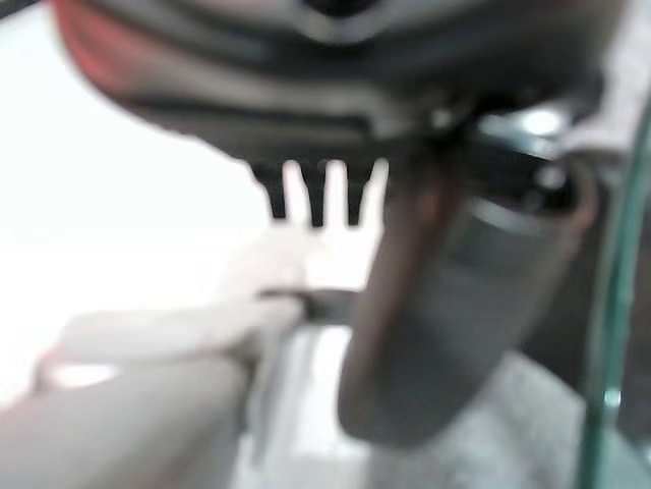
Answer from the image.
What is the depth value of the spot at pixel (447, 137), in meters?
0.055 m.

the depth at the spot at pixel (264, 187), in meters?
0.128 m.

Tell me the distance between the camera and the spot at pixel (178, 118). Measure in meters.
0.053 m.

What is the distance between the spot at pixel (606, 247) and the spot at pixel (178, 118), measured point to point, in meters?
0.164 m.

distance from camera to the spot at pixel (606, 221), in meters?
0.136 m.

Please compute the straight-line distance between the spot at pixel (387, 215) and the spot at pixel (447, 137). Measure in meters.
0.019 m.

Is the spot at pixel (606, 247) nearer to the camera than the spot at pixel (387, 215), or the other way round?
The spot at pixel (387, 215).

